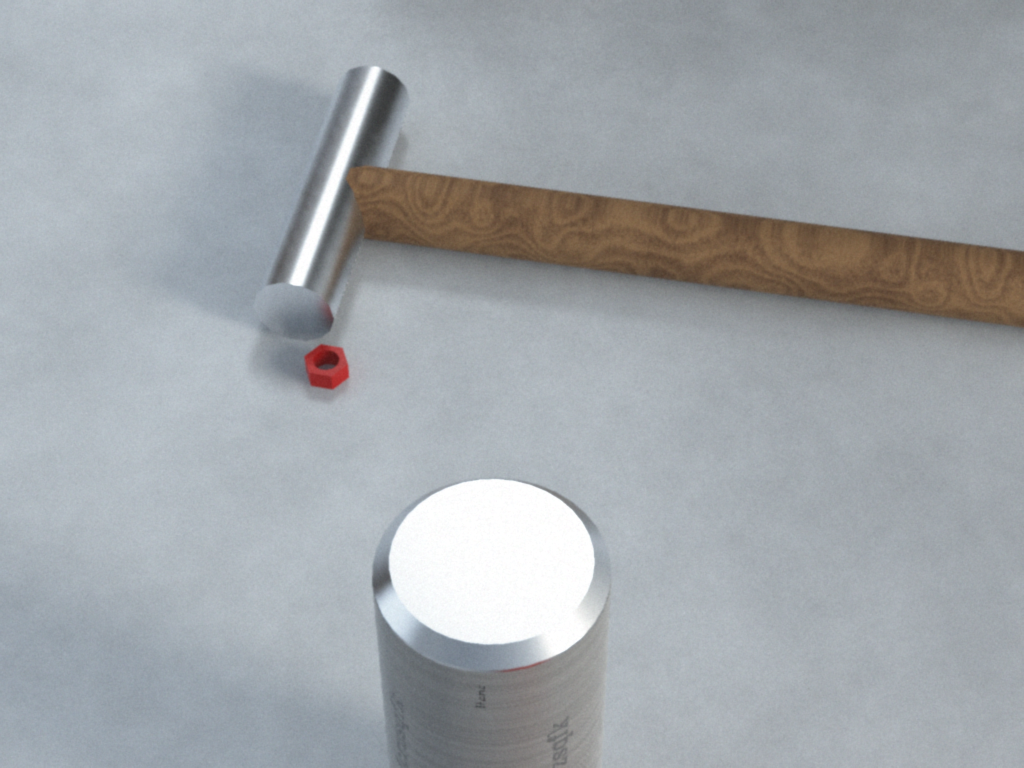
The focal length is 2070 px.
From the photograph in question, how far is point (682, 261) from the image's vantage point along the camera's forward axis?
0.683 meters

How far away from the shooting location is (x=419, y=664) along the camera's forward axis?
1.470 feet

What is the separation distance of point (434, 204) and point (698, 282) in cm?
9.2

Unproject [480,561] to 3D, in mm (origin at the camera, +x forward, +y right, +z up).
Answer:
(455, -7, -39)

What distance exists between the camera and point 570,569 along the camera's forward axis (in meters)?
0.454

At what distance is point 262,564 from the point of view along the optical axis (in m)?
0.622

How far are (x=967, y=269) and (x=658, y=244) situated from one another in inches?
3.95

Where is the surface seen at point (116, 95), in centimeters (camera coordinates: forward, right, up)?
(76.6, -14.6, 10.7)

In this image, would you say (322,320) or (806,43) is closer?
(322,320)

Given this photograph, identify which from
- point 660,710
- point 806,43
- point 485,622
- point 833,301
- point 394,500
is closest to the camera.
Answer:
point 485,622

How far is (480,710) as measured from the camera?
1.485 feet

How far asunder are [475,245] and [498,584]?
261 mm

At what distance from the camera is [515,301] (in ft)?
2.278

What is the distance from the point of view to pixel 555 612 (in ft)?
1.463

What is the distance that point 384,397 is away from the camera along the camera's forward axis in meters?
0.666

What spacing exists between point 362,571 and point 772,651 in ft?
0.406

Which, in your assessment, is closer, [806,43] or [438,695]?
[438,695]

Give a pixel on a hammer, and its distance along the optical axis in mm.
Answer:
[589,234], 685 mm
